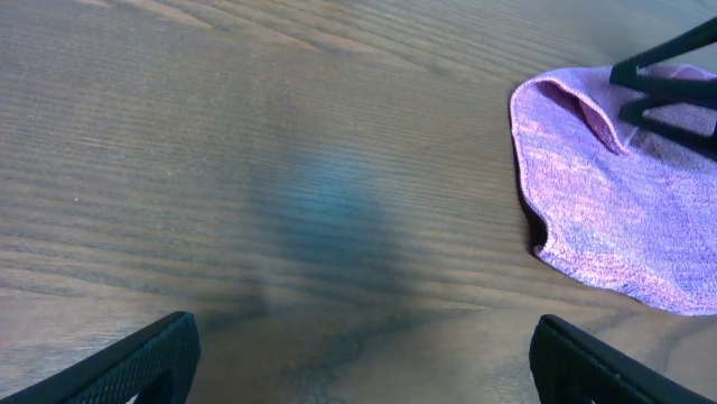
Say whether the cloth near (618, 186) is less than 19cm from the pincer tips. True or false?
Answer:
False
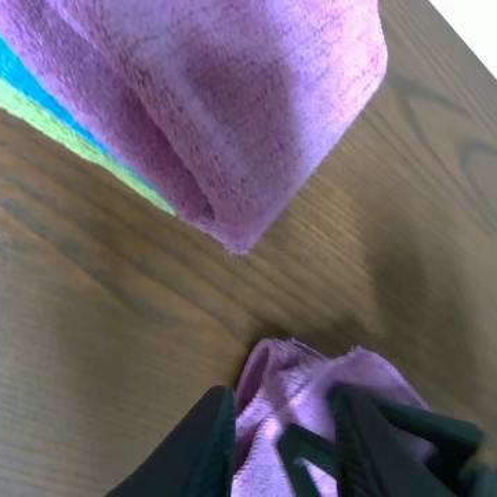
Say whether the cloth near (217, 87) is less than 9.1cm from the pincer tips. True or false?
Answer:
False
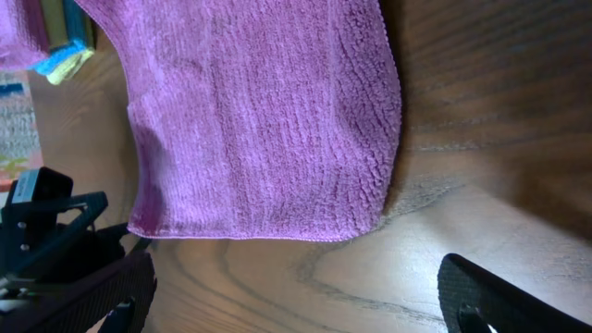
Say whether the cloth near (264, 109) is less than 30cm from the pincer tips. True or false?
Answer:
True
